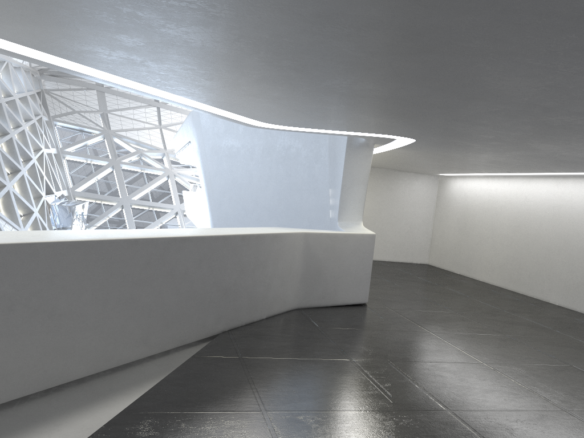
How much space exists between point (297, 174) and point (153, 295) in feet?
36.7

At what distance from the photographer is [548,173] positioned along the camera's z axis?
581 inches

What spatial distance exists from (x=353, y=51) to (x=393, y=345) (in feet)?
18.8

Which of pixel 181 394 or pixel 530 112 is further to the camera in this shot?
pixel 530 112

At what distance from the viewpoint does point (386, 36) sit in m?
4.34

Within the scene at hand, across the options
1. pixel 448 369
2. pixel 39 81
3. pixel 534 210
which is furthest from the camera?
pixel 39 81

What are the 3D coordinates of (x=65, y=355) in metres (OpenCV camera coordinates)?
(-2.62, 1.57, 5.85)

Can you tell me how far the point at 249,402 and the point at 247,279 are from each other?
3.35m

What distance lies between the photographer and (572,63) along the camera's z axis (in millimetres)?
4627

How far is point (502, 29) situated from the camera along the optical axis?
398cm

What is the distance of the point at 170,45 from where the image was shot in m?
5.07

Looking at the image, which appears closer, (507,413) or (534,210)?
(507,413)

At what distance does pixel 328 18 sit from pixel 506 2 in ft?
4.29

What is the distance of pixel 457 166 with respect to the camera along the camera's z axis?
1605 cm

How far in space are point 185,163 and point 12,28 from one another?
34.2m

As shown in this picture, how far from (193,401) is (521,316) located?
978 cm

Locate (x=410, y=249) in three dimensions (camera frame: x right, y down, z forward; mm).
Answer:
(5085, 1311, 21734)

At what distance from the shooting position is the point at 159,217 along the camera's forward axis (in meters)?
48.6

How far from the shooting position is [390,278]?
55.2 ft

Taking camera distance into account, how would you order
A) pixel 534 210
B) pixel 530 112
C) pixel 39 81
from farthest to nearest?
1. pixel 39 81
2. pixel 534 210
3. pixel 530 112

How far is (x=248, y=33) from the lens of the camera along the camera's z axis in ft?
14.8

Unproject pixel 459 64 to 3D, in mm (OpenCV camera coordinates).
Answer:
(1660, -1530, 5015)

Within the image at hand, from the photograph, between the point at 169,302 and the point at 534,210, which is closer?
the point at 169,302
